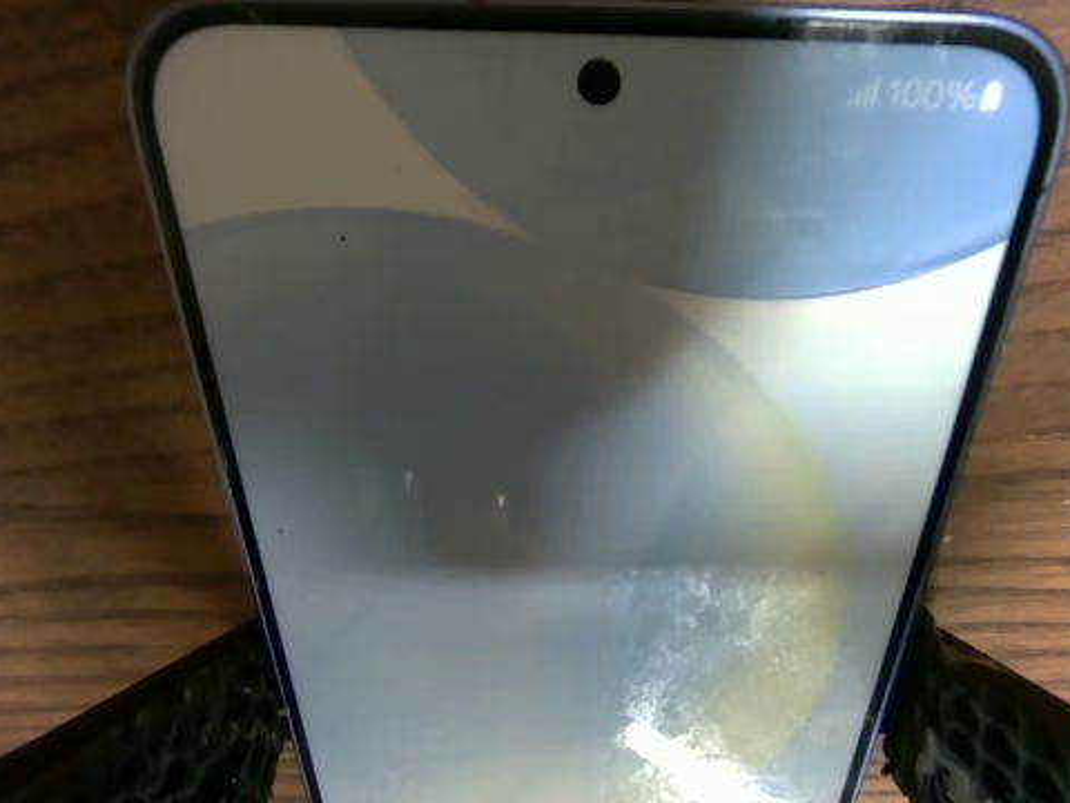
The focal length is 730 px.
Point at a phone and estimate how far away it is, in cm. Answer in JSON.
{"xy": [598, 402], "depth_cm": 7.3}
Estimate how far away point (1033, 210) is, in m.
0.066
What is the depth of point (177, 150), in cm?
6.2
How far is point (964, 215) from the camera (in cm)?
6.5
